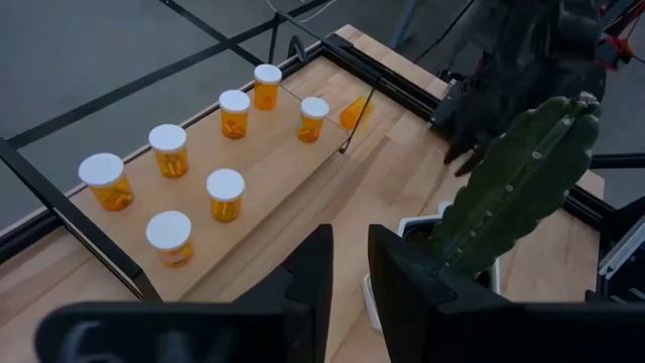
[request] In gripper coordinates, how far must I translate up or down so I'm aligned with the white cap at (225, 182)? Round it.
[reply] down: 0.08 m
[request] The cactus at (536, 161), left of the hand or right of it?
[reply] right
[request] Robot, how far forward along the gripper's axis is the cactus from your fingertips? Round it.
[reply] 0.13 m
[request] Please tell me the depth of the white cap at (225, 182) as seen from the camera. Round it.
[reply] 0.40 m
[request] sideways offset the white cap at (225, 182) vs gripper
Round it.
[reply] left: 0.13 m
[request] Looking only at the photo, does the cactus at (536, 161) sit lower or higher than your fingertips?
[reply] higher
